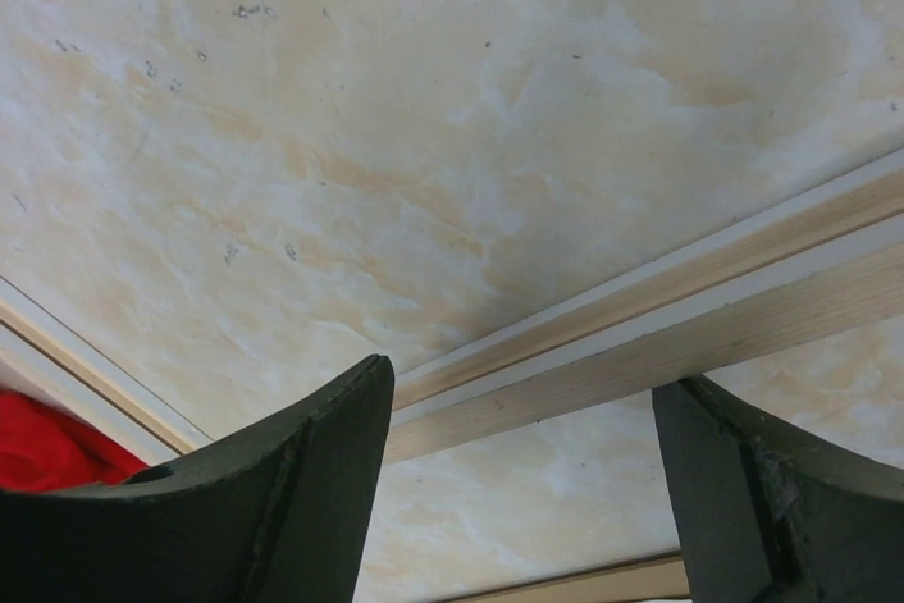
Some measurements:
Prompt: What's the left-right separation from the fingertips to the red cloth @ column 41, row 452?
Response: Left by 10.3 inches

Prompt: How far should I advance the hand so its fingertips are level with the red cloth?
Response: 1.7 inches

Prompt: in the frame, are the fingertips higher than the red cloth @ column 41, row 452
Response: Yes

